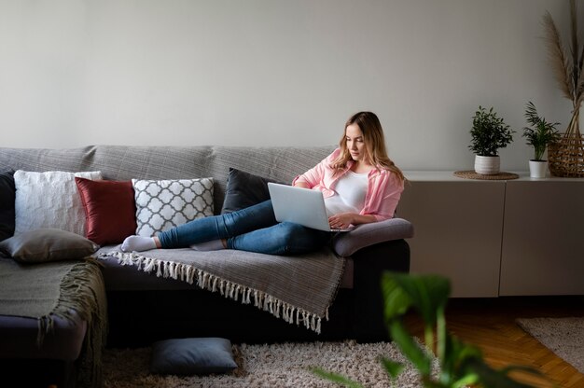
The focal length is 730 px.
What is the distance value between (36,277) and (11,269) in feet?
0.57

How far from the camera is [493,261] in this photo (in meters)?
3.87

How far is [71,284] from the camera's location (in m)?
2.67

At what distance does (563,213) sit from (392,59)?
4.08ft

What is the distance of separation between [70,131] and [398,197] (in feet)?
5.90

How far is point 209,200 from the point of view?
360cm

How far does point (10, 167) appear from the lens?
357 cm

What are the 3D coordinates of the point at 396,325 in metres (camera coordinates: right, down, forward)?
(0.16, 0.20, 1.09)

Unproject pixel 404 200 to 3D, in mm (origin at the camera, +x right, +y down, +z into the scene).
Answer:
(582, 31, 3799)

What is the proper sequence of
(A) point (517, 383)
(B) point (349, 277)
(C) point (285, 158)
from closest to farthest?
(A) point (517, 383) < (B) point (349, 277) < (C) point (285, 158)

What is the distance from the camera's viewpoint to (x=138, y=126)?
13.0 feet

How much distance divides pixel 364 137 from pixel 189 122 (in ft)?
3.46

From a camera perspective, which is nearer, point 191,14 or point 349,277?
point 349,277

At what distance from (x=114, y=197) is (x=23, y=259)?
646mm

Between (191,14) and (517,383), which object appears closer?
(517,383)

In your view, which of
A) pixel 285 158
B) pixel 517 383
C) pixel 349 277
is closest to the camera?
pixel 517 383

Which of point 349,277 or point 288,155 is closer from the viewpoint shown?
point 349,277

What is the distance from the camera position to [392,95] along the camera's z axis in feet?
13.6

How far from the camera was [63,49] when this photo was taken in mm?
3863

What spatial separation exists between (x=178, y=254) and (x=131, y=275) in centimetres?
22

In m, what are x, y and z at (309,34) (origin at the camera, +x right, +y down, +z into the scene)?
(0.09, -0.88, 4.03)

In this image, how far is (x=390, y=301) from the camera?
3.74 feet

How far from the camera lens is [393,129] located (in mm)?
4168
